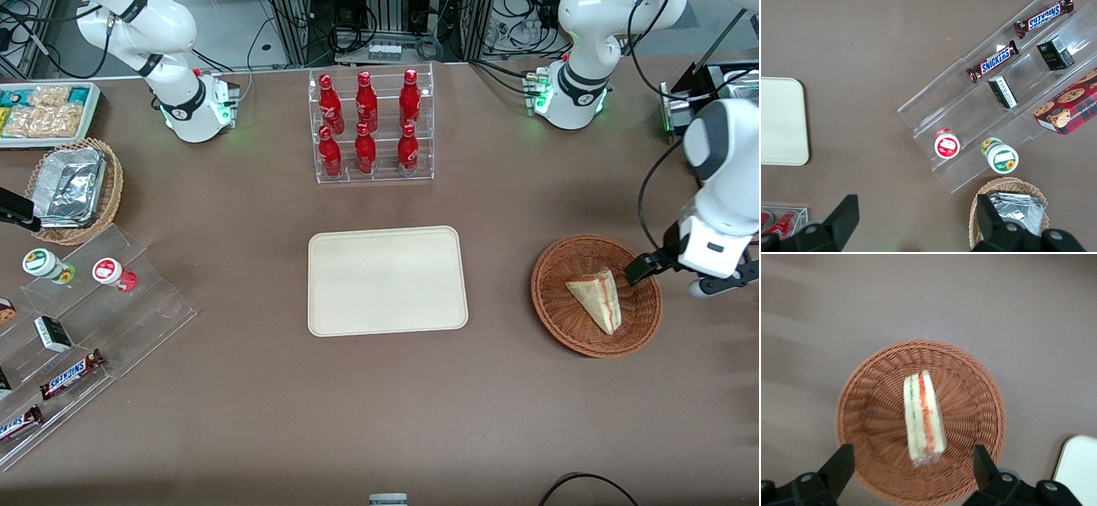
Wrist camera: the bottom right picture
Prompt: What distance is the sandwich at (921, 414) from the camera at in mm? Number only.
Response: 303

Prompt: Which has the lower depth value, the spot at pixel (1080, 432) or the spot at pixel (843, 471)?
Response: spot at pixel (843, 471)

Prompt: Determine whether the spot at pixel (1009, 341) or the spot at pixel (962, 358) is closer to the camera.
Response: spot at pixel (962, 358)

